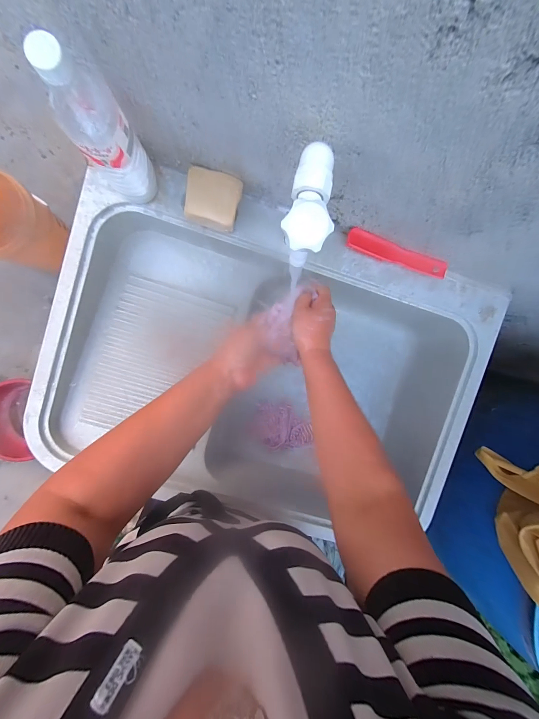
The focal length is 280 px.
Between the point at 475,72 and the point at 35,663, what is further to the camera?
the point at 475,72

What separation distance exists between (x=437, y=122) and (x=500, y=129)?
0.053 meters

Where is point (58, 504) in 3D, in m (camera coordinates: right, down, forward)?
(-0.199, 0.137, 0.262)

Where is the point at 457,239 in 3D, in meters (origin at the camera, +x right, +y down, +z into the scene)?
(0.296, -0.190, 0.439)

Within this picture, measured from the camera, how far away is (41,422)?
1.636 feet

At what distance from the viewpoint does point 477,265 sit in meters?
0.497

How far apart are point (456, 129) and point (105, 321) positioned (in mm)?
596

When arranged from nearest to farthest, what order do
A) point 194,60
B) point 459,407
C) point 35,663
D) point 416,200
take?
1. point 35,663
2. point 194,60
3. point 416,200
4. point 459,407

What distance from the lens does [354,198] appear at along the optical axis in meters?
0.414

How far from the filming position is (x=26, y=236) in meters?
1.173

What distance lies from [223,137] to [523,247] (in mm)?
455

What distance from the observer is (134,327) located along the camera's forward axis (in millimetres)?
570

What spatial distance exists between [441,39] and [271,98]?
0.512ft

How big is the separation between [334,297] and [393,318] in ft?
0.531

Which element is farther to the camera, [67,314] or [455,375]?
[455,375]

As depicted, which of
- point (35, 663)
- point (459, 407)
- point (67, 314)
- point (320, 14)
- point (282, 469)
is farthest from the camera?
point (282, 469)

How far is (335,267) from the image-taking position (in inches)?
20.33

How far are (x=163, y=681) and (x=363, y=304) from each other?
0.721 meters

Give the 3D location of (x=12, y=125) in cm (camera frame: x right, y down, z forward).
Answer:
(-133.9, -122.3, 145.2)

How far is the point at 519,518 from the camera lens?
512mm

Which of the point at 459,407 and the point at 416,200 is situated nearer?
the point at 416,200

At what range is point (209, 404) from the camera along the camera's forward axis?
0.377 meters

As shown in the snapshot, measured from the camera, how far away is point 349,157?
33.6 cm
